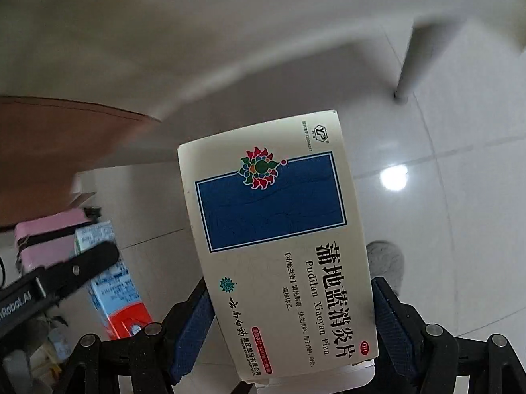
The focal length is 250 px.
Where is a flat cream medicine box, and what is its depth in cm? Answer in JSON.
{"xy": [275, 232], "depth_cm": 9.9}
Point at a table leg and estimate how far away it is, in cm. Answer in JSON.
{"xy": [411, 61], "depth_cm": 33.1}
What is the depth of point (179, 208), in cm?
77.5
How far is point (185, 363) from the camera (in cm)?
7.0
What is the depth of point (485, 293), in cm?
55.7
